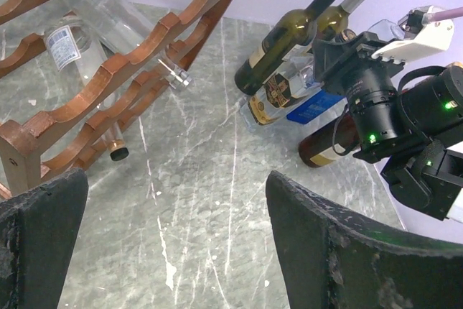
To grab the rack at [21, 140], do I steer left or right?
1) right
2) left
2
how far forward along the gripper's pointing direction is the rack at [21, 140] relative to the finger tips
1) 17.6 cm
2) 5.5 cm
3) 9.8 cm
2
